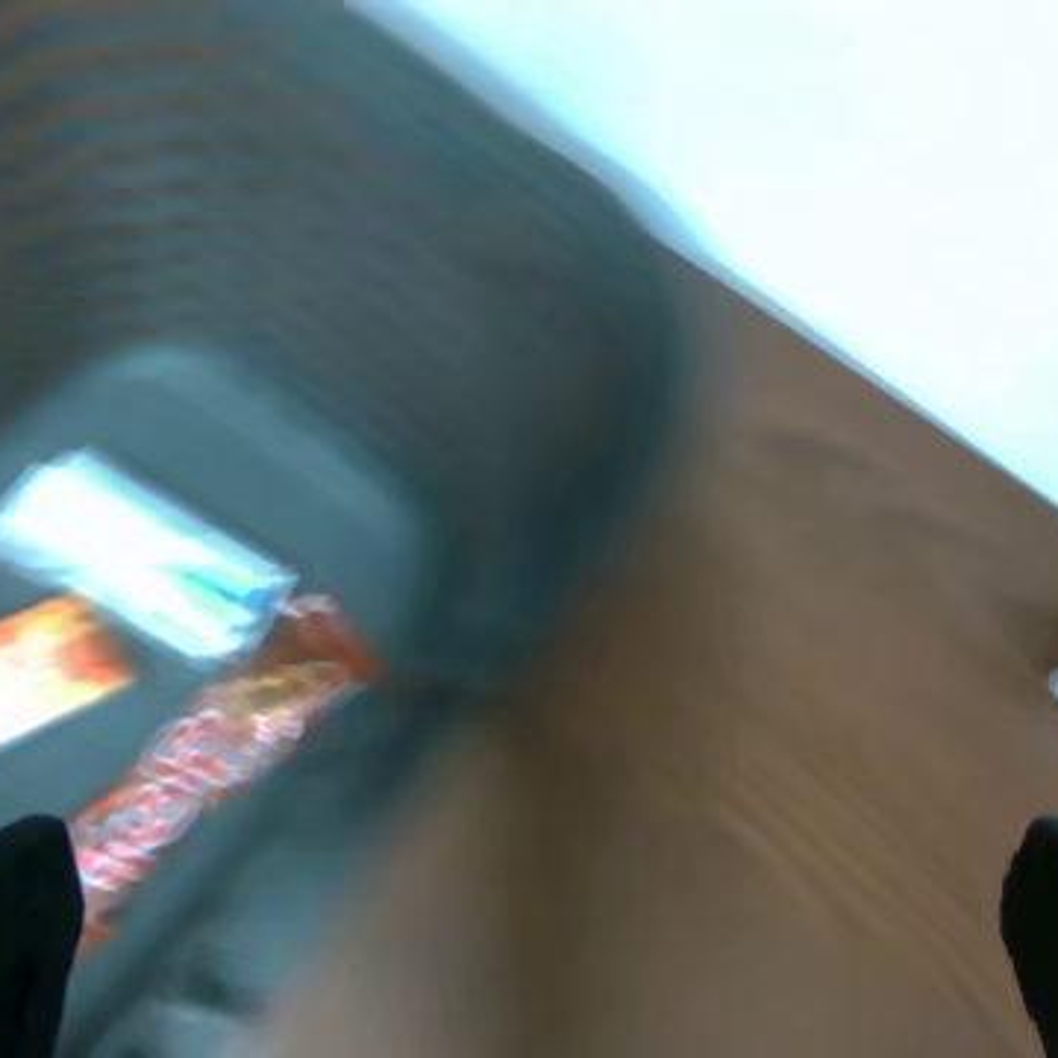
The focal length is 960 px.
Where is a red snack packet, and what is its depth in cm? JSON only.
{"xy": [242, 724], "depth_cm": 46.1}
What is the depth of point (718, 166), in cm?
63.1
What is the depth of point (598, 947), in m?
0.500
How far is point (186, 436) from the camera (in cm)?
51.7
